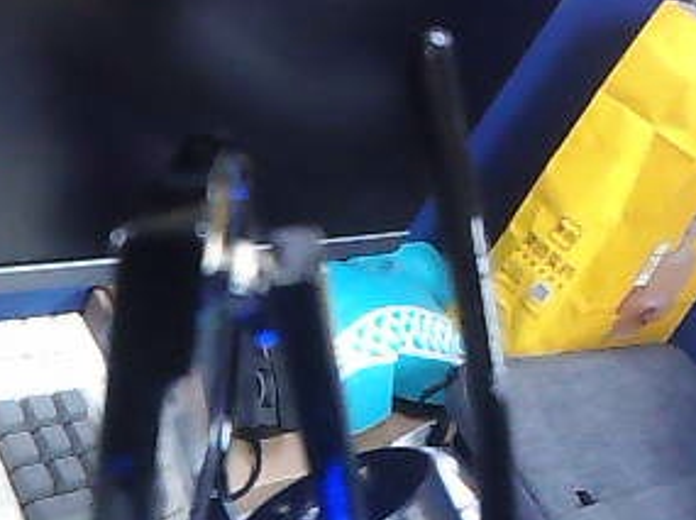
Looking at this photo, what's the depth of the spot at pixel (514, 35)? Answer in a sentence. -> The spot at pixel (514, 35) sits 53.3 centimetres from the camera.
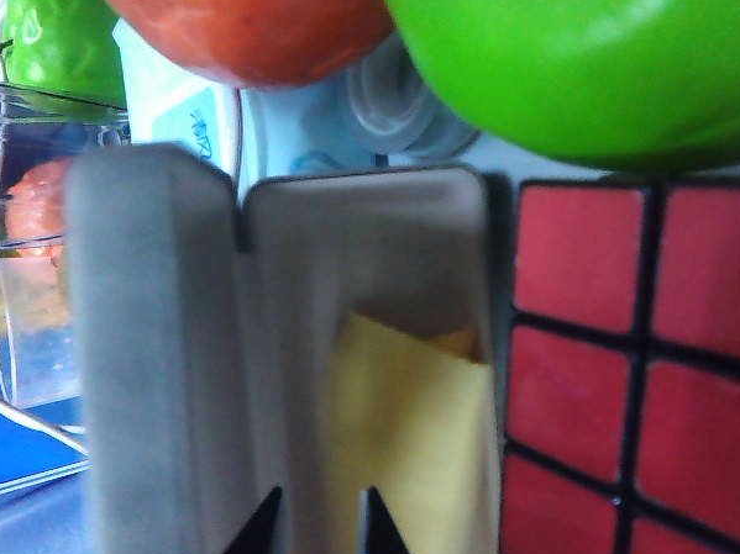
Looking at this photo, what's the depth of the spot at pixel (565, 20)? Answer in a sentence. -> The spot at pixel (565, 20) sits 6.1 centimetres from the camera.
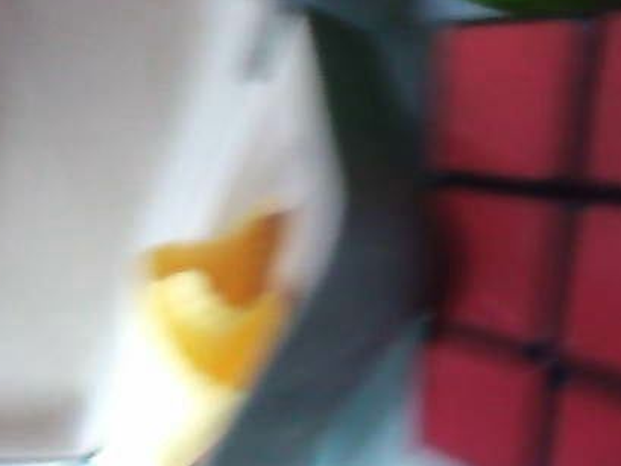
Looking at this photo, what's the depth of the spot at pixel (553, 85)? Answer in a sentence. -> The spot at pixel (553, 85) sits 7.6 centimetres from the camera.
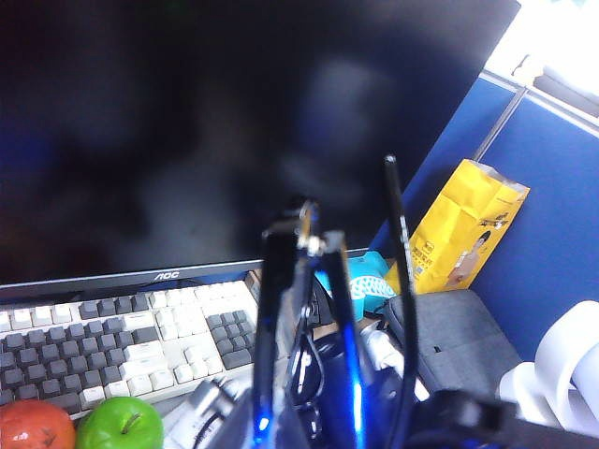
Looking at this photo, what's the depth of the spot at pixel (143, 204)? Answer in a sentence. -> The spot at pixel (143, 204) sits 34.5 centimetres from the camera.
